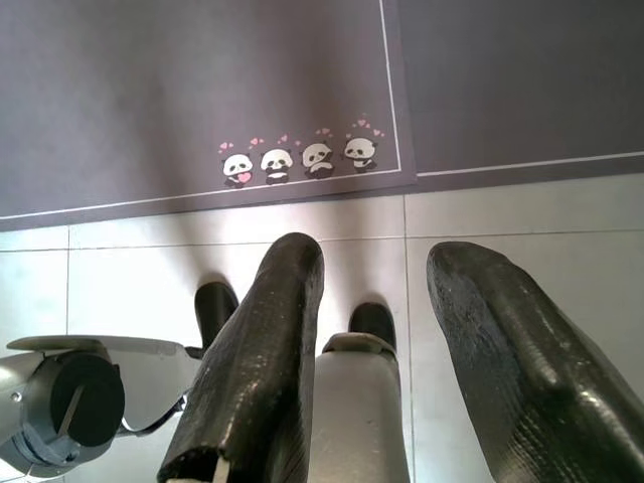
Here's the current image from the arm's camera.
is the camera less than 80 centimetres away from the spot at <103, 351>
Yes.
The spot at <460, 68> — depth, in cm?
60.4 centimetres.
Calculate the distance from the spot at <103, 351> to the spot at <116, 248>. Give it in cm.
40.5 centimetres.
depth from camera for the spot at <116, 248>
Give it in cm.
69.5 centimetres.
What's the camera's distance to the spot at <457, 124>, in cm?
60.4 centimetres.
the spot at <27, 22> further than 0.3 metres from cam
Yes.
